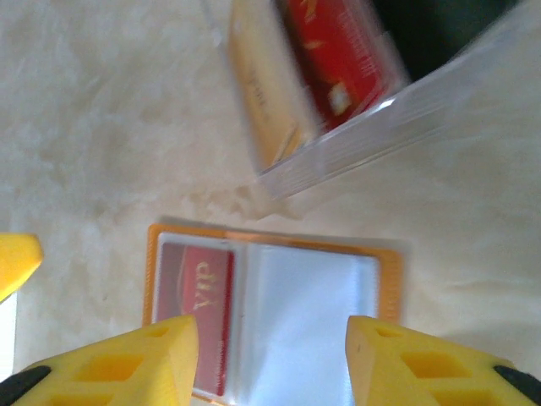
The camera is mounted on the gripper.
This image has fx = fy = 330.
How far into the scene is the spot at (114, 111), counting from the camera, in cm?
Depth: 25.8 cm.
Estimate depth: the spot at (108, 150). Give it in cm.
25.8 cm or so.
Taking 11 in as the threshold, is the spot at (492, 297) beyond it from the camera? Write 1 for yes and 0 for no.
0
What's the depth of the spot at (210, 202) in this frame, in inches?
Looks like 8.3 in.
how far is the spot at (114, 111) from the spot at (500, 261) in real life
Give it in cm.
~26.8 cm
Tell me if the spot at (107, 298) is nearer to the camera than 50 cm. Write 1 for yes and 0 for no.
1
